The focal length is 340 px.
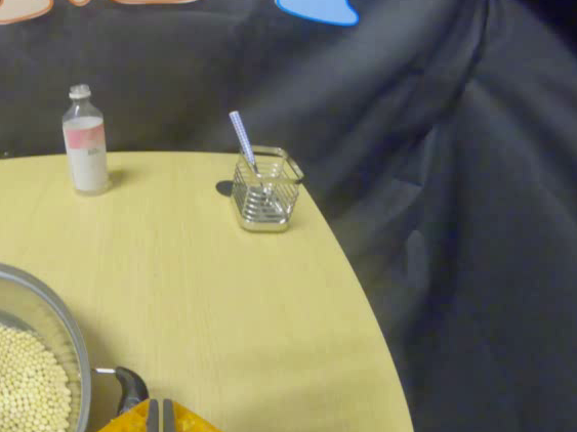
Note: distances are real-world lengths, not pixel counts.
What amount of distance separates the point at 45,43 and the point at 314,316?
68.0 centimetres

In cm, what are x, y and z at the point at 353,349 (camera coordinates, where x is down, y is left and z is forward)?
(16.7, -8.6, 35.4)

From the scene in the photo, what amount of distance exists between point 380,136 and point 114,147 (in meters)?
0.601

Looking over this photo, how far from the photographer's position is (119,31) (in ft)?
1.494

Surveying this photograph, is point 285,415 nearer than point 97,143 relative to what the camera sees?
Yes

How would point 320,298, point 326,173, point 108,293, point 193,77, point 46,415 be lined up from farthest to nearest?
point 326,173, point 193,77, point 320,298, point 108,293, point 46,415

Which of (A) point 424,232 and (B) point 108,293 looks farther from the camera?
(A) point 424,232

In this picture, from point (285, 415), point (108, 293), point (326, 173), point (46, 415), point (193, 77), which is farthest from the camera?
point (326, 173)

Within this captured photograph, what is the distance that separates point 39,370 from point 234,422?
0.192 metres

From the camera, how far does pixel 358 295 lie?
0.435 meters

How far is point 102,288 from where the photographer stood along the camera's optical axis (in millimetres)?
324

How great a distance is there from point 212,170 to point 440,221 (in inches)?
23.67

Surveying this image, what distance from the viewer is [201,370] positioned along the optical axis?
276mm

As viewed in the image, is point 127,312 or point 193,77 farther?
point 193,77

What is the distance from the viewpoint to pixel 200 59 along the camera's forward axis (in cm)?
55.3

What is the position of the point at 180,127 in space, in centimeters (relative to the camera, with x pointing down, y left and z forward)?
(-21.5, 20.7, 64.0)

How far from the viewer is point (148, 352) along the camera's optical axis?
0.273 meters

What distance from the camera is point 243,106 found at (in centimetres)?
64.9

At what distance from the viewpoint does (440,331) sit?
0.813 meters

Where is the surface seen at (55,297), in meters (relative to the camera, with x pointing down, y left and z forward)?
(0.072, 0.186, 0.210)

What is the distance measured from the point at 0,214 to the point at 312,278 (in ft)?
1.632

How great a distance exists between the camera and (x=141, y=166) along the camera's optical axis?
1.967 feet

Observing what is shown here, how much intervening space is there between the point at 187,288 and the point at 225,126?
43.8 cm
